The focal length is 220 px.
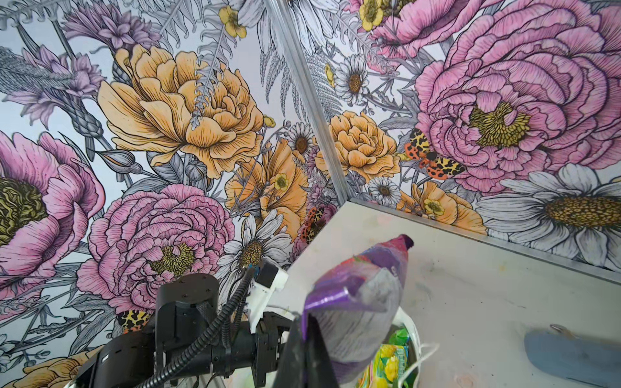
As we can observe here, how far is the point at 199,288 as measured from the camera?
10.81 inches

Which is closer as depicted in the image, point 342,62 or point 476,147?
point 476,147

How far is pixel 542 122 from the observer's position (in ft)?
1.272

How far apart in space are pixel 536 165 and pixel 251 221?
27.56 inches

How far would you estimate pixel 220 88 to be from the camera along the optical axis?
55.6cm

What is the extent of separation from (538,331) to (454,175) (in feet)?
1.117

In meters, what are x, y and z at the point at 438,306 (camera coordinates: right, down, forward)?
(0.325, 0.227, 0.525)

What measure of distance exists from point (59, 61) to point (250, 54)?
374 mm

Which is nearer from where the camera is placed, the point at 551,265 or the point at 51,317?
the point at 51,317

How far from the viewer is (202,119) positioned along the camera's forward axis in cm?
54.7

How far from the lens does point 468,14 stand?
372 millimetres

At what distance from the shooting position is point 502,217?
1.790 feet

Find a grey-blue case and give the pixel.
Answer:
[574, 356]

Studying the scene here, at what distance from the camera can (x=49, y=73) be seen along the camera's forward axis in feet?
1.243

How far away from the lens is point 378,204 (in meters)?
0.854

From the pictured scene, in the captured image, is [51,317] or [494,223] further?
[494,223]

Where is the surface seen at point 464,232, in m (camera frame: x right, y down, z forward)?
(0.468, 0.074, 0.634)

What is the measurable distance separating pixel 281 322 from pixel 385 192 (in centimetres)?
60.1
